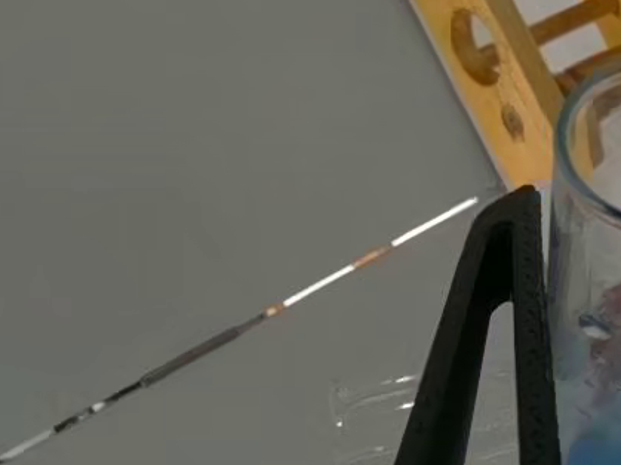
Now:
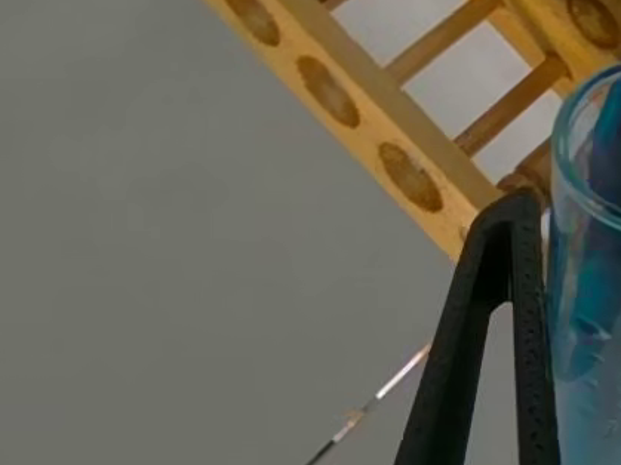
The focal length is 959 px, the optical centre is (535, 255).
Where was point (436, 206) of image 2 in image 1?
[489, 80]
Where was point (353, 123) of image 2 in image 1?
out of view
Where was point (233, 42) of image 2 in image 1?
out of view
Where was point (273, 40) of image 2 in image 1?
out of view
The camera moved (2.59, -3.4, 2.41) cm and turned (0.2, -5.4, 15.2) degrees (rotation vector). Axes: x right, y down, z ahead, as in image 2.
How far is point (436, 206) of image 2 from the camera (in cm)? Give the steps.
Same point in image 1: (489, 80)
Lens distortion: small
Without the rotation = (489, 80) rotated by (-0.2, 5.4, -15.2) degrees = (535, 90)
Parallax in y = 90 - 206 = -116 px
Pixels from centre = 90 - 255 = -165 px
Depth = (focal length * move down - pixels from centre * move ahead) / parallax = (959 * (-3.4) - (-165) * 2.41) / (-116) = (-3260.6 - (-397.65)) / (-116) = -2862.95 / (-116) = 24.7 cm
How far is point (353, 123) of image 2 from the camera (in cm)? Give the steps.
Same point in image 1: out of view, so can't triangulate
Estimated depth: about 25.3 cm
